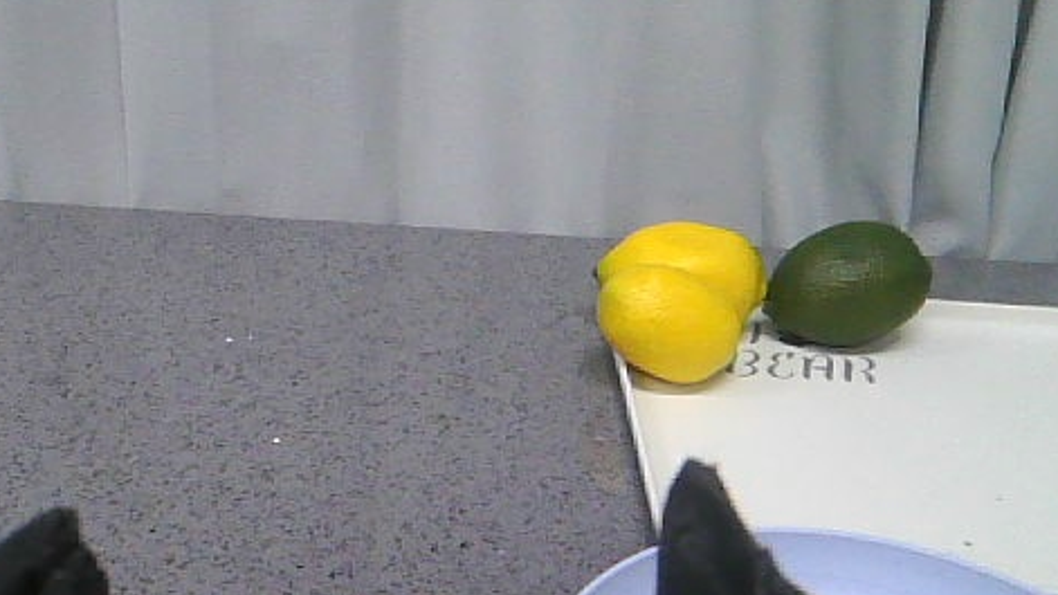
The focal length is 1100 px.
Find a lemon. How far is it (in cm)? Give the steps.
Position in the image: (668, 322)
Endpoints: (598, 294), (735, 349)
Apparent size = √((735 − 598)² + (349 − 294)²) = 148 px
True size ≈ 7.4 cm
Distance from the camera = focal length × true size / apparent size = 1100 × 7.4 / 148 = 55.0 cm
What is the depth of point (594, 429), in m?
0.538
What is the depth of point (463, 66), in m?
0.715
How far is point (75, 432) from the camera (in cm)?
51.8
